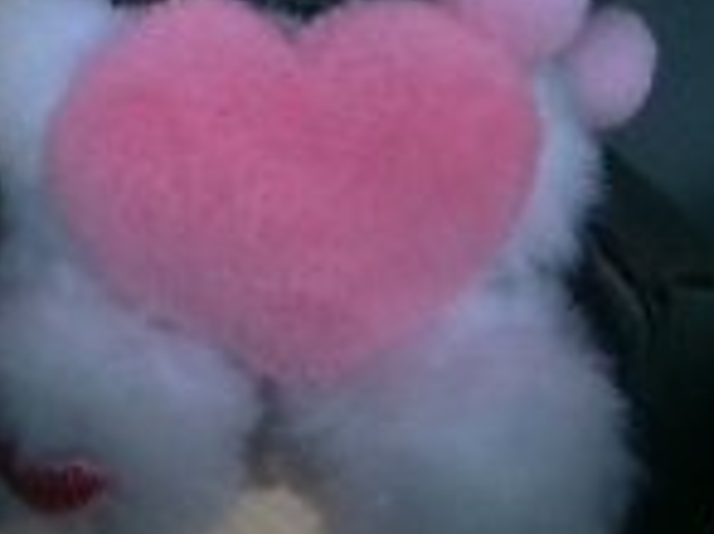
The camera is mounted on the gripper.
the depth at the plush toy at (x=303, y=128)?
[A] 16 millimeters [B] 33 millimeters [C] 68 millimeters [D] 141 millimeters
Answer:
[C] 68 millimeters
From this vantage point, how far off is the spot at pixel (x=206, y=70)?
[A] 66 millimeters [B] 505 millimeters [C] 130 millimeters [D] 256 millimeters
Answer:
[A] 66 millimeters
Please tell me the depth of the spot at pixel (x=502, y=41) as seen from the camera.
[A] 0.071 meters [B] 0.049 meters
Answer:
[A] 0.071 meters
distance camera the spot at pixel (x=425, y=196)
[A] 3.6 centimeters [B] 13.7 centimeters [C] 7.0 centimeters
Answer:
[C] 7.0 centimeters
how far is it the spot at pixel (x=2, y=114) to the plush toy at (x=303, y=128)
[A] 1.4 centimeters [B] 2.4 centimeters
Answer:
[B] 2.4 centimeters
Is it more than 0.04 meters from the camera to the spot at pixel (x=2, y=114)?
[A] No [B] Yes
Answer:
[B] Yes
